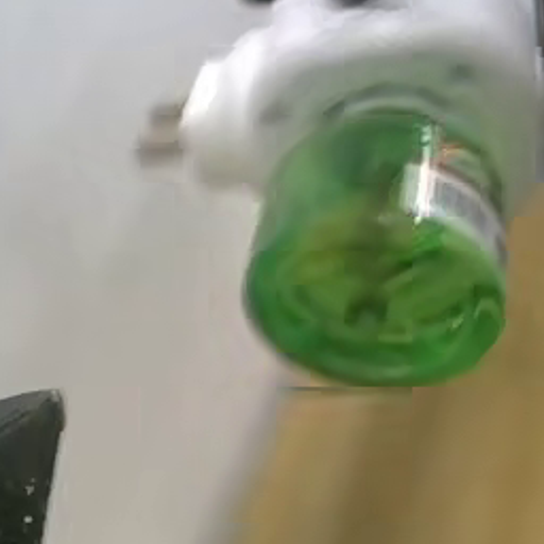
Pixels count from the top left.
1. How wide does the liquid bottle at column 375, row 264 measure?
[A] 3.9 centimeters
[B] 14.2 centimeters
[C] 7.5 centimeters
[A]
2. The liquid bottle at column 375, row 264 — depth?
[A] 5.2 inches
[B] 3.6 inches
[A]
